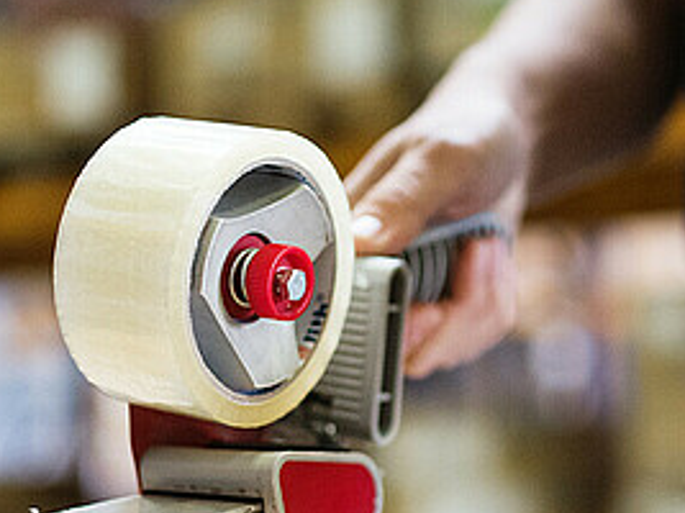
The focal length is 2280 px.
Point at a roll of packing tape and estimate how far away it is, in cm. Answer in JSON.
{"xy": [191, 262], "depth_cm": 75.9}
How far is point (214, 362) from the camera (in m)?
0.79
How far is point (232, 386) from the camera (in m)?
0.80
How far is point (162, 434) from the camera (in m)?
0.84
